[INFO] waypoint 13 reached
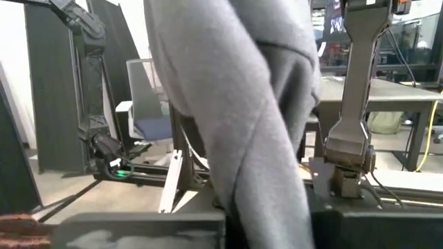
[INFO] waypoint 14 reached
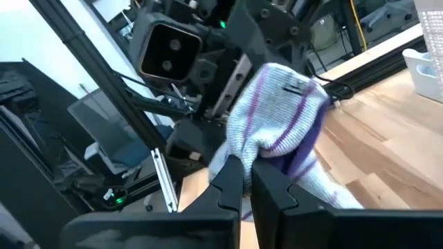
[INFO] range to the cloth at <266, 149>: 0.1 m.
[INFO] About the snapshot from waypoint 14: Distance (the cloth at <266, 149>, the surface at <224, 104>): 0.1 m.
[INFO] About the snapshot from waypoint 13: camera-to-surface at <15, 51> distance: 2.3 m.
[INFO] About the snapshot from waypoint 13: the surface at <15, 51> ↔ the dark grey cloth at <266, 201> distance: 3.2 m.
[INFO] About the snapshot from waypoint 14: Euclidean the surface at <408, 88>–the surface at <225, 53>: 0.4 m.
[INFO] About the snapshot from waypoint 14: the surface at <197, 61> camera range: 0.2 m.
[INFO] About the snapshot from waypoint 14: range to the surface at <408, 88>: 0.4 m.
